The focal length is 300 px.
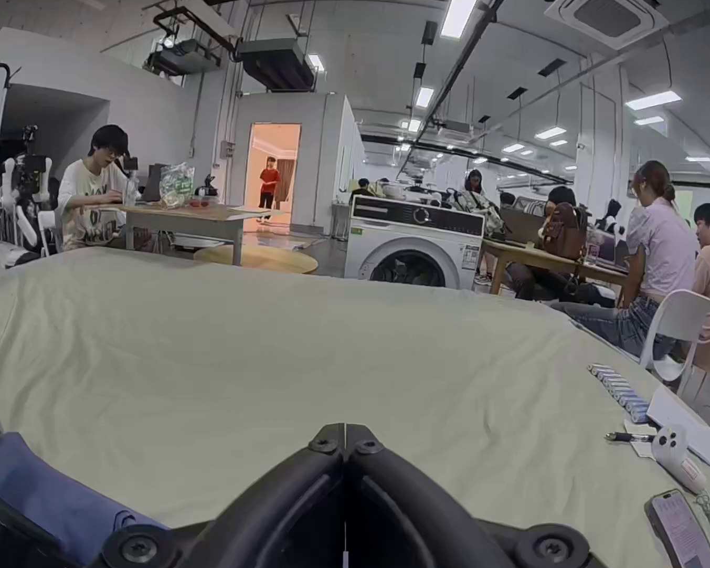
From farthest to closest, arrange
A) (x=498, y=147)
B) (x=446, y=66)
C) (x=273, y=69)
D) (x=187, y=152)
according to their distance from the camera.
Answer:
1. (x=498, y=147)
2. (x=446, y=66)
3. (x=187, y=152)
4. (x=273, y=69)

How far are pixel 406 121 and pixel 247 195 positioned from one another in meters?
4.38

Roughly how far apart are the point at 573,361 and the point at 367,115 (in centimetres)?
778.6

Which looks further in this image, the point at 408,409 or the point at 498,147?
the point at 498,147

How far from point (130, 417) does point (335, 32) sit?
784.0 centimetres

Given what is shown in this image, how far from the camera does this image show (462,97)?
6545 mm

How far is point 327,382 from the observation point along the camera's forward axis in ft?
1.31

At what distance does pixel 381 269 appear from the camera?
1.34m

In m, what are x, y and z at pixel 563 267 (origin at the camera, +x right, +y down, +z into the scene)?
(0.972, -0.086, 1.180)

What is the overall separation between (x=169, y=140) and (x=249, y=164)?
5.946 feet

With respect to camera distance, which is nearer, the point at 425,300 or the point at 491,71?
the point at 425,300

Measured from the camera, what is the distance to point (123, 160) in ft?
8.68

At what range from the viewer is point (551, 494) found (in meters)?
0.22

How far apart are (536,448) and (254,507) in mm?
373

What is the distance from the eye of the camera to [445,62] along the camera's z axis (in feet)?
18.66

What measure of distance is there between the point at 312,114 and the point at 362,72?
2.00m

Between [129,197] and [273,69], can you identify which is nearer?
[129,197]

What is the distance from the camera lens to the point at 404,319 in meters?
0.68

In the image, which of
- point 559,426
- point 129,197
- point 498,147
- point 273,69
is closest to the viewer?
point 559,426

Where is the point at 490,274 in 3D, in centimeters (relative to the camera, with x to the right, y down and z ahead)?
(64.9, -5.1, 134.3)

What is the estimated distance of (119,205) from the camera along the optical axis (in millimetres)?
1104

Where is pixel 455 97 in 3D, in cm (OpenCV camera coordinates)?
(263.2, -486.8, 657.2)

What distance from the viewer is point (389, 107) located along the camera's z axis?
21.769 ft
